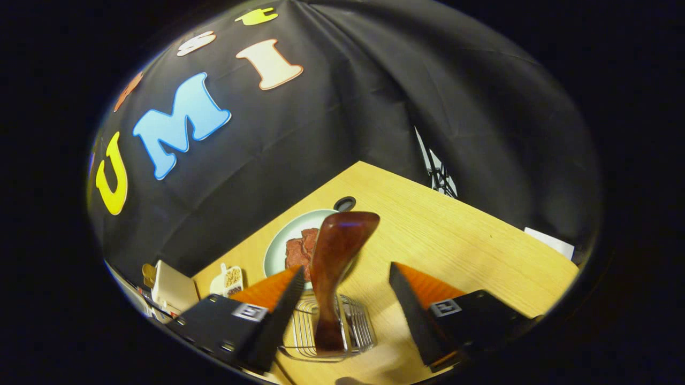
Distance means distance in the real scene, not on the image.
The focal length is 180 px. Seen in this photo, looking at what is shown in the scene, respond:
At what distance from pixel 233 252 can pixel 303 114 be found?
1.729 feet

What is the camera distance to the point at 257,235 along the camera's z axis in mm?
426

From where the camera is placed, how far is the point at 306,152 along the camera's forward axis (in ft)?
1.73

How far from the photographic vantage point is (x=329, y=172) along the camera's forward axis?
58.0cm

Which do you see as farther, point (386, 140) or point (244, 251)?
point (386, 140)

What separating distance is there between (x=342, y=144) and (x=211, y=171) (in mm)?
446

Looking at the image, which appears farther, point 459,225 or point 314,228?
point 314,228

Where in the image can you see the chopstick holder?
(358,328)

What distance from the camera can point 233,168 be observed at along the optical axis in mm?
441

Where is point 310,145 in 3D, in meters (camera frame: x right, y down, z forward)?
(-0.107, -0.186, 0.524)

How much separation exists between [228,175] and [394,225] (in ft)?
1.59

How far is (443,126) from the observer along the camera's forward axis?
0.45 metres

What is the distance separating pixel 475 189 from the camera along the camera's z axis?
0.48 metres

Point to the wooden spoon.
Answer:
[335,268]

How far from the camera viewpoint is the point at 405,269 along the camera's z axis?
124 millimetres

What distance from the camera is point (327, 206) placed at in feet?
1.31

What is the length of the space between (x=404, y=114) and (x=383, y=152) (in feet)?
0.59

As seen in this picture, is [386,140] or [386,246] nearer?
[386,246]

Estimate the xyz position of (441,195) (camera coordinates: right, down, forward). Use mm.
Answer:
(177, 0, 274)
